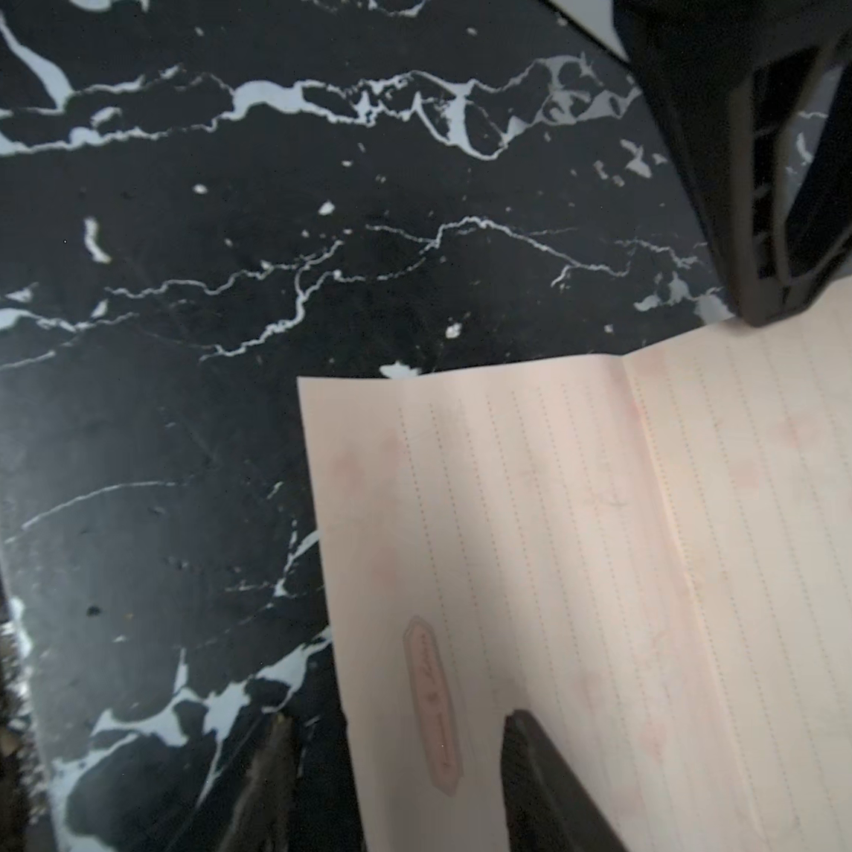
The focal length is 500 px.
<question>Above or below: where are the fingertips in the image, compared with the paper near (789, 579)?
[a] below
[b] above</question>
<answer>a</answer>
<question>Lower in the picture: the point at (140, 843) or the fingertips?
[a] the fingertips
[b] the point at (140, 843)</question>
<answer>b</answer>
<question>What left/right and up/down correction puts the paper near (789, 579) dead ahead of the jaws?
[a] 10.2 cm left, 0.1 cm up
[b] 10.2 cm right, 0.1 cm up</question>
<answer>b</answer>
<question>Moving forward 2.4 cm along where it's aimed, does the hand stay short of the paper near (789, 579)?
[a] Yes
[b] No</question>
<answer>a</answer>
